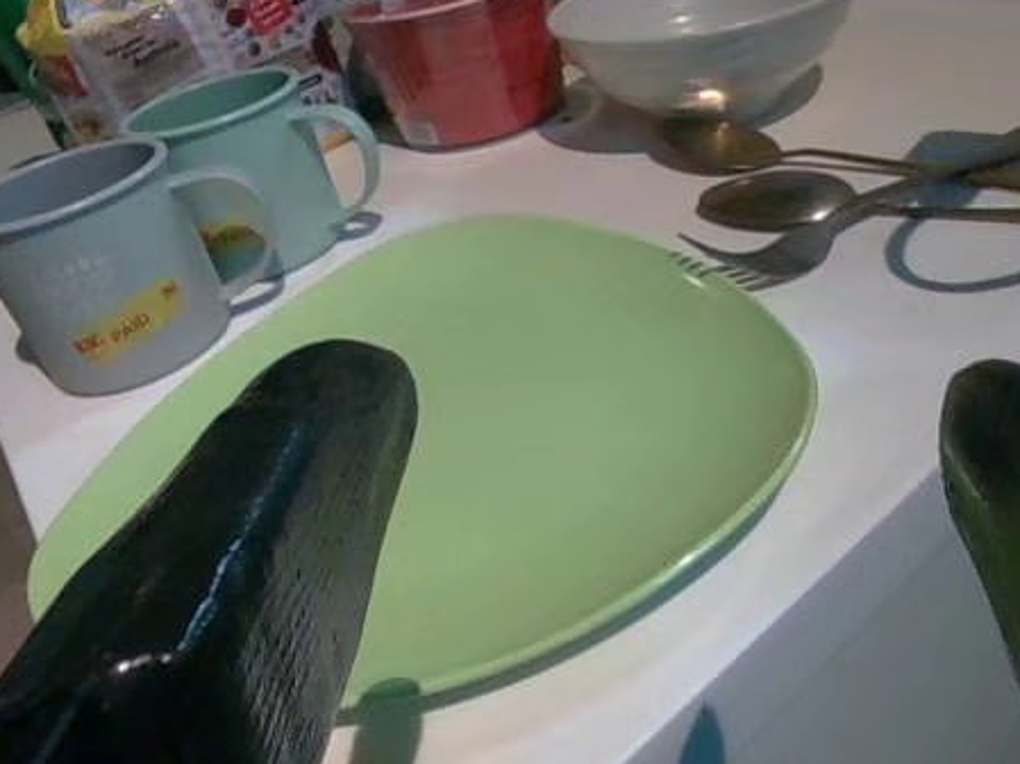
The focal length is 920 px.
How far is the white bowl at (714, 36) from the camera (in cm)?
42.5
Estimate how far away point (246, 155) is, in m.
0.394
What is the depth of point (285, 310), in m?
0.366
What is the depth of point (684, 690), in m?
0.206
